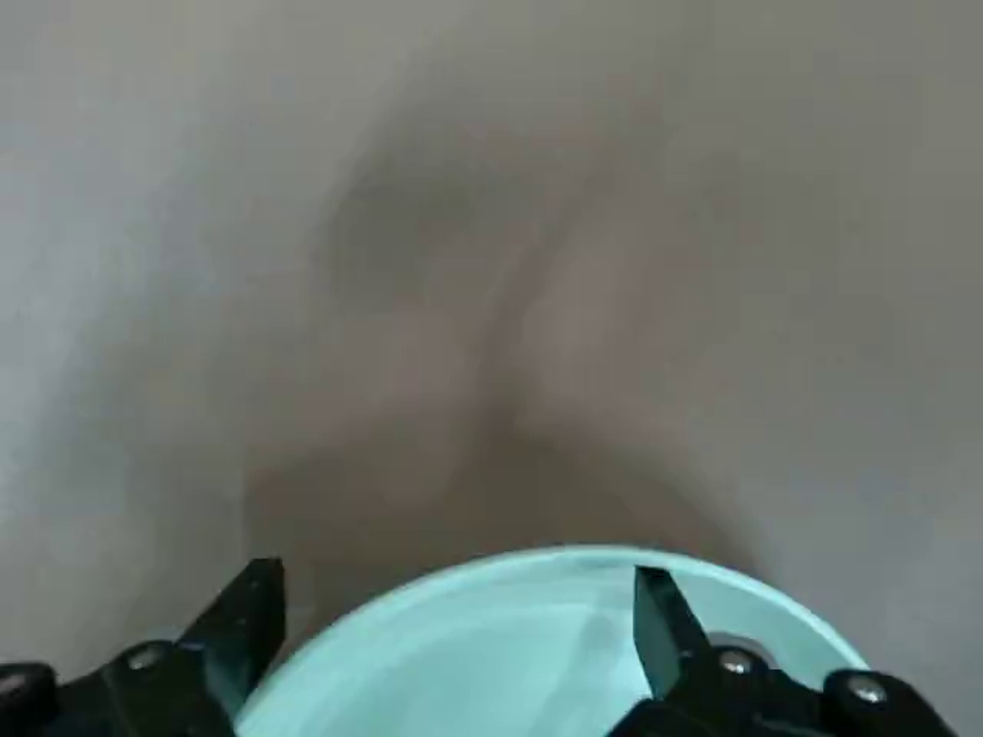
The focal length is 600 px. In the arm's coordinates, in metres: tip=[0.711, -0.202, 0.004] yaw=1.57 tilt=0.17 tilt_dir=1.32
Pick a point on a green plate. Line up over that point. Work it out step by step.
Green plate: at (507, 644)
Going straight down, the gripper lands at: (462, 570)
Error right in the picture ≈ 0.010 m
Error up in the picture ≈ -0.018 m
Picture right, in the arm's axes = (cos(yaw), sin(yaw)) = (cos(1.57), sin(1.57)) = (0.001, 1.000)
Picture up, in the arm's axes = (-sin(yaw), cos(yaw)) = (-1.000, 0.001)
Move = error right × picture right + error up × picture up = 0.010 × (0.001, 1.000) + (-0.018) × (-1.000, 0.001) = (0.018, 0.010) m
New position = tip + move = (0.711, -0.202) + (0.018, 0.010) = (0.729, -0.192) m
Distance to move = √(0.018² + 0.010²) = 0.021 m
Lined up before moving (within 0.02 m)? 0.021 ≥ 0.02, so no
